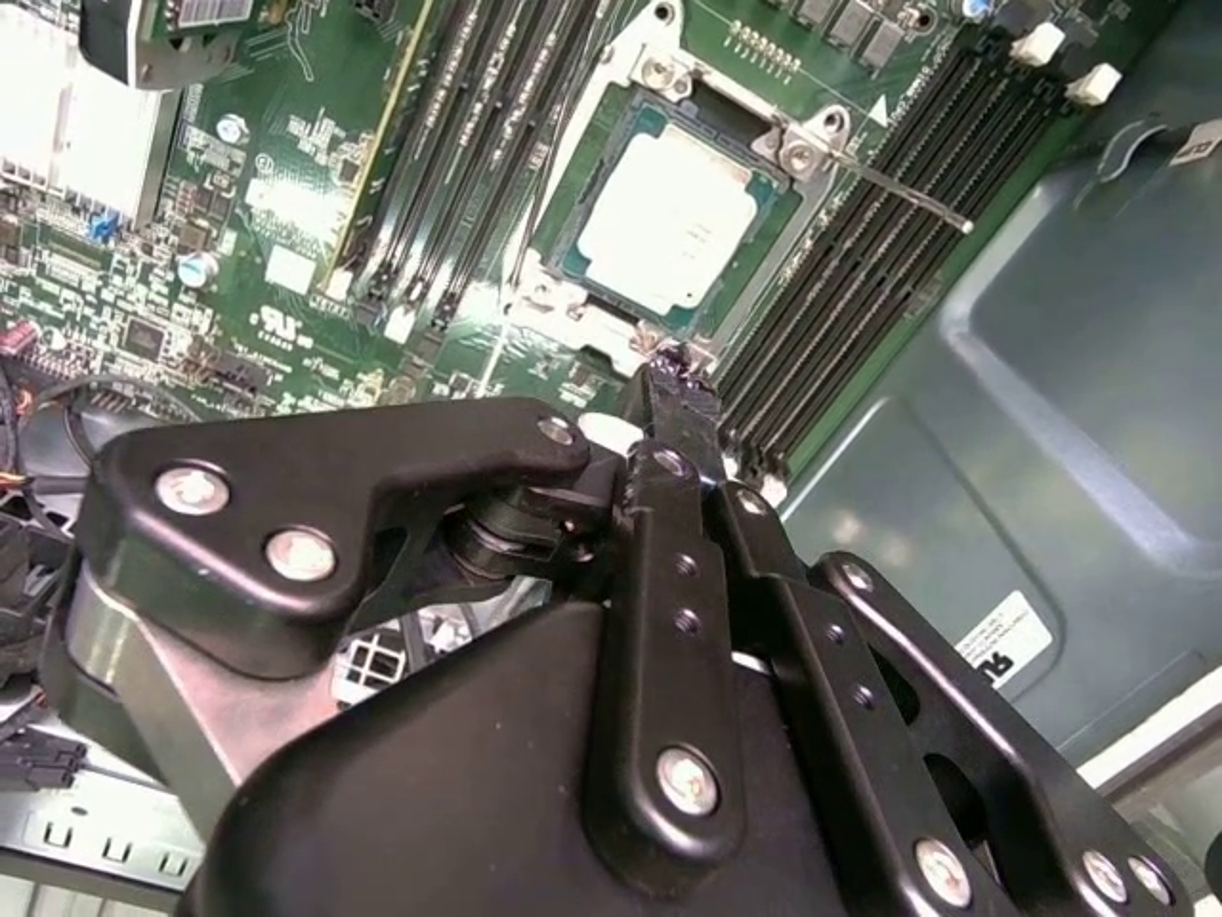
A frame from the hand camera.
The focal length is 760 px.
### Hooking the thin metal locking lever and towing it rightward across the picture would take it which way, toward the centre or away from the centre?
away from the centre

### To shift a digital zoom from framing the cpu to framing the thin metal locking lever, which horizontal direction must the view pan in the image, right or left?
right

